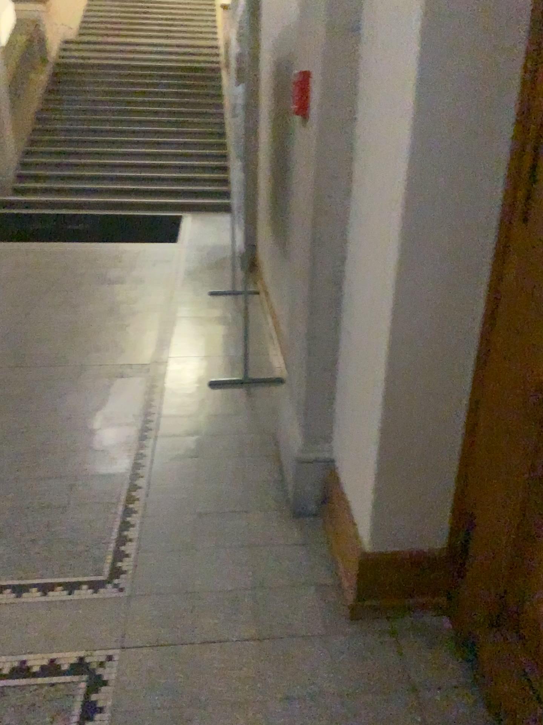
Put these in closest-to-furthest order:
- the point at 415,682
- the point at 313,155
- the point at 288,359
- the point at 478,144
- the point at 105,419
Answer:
1. the point at 478,144
2. the point at 415,682
3. the point at 313,155
4. the point at 288,359
5. the point at 105,419

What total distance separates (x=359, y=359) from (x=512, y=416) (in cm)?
55

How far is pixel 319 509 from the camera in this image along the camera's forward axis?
2.27m

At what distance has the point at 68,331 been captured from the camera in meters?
4.12

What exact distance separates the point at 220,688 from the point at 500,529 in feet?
2.78

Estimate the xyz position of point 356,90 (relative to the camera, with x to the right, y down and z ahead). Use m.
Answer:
(0.25, -0.76, 1.73)

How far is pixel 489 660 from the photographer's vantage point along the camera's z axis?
152cm

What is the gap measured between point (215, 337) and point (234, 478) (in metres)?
1.69

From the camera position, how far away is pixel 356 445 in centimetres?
189

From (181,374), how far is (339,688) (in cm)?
217

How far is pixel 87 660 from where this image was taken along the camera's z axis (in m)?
1.67

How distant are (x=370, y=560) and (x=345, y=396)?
0.54m

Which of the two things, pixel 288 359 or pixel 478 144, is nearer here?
pixel 478 144

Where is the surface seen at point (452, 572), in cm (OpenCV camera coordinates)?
(55, 65, 180)

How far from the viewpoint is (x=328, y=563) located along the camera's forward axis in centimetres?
204

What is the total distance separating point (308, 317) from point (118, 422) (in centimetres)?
133

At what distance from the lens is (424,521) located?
5.85 ft

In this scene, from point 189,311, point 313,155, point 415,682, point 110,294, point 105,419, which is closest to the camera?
point 415,682

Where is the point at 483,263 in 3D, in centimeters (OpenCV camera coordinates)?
(53, -23, 149)

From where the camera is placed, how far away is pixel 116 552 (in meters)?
2.08

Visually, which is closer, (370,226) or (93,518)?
(370,226)

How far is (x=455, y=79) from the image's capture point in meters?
1.32

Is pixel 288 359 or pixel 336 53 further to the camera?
pixel 288 359
